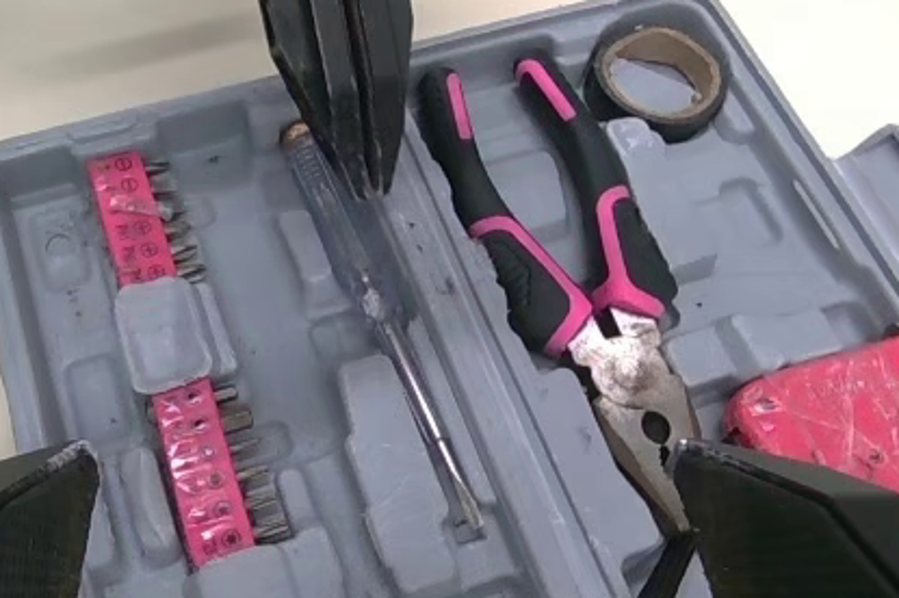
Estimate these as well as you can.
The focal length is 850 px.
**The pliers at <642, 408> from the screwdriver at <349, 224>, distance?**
approximately 0.095 m

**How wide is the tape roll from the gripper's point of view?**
approximately 0.044 m

